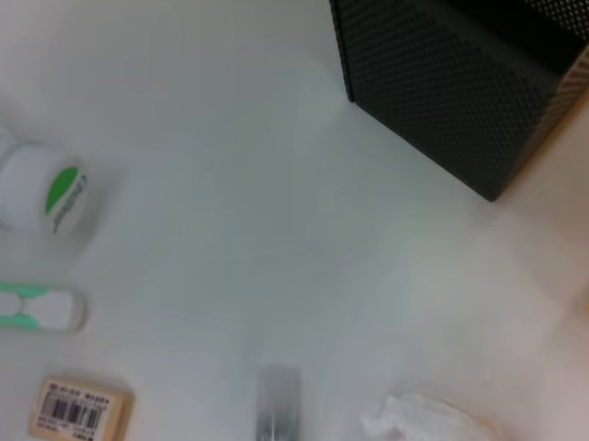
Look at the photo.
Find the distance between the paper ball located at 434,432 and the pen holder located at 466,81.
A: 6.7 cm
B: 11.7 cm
B

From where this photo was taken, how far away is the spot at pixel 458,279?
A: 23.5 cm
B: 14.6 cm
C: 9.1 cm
A

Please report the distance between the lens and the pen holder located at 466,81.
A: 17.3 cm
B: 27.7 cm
A

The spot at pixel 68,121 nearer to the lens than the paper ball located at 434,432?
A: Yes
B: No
B

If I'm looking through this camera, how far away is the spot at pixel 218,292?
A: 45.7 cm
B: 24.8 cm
B

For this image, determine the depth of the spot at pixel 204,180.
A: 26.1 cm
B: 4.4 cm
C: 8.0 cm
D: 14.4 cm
A

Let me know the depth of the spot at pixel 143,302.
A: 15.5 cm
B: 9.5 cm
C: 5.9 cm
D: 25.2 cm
D

